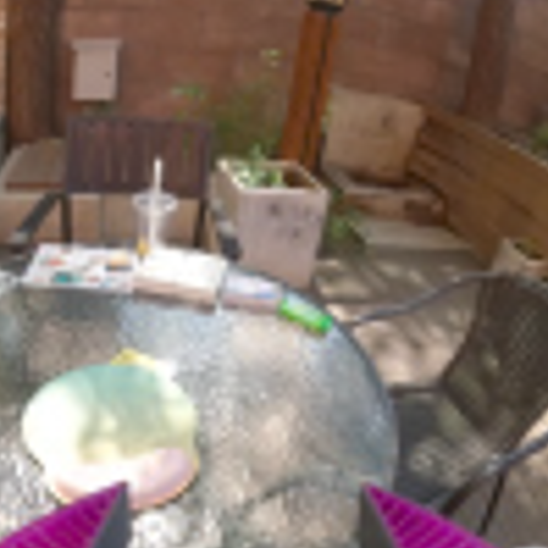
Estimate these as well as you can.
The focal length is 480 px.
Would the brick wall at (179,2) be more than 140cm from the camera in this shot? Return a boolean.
true
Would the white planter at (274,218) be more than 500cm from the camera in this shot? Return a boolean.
false
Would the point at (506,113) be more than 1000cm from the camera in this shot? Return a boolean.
false
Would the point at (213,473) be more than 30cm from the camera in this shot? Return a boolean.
true
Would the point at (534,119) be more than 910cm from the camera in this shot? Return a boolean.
false
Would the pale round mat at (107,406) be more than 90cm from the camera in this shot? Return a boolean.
false
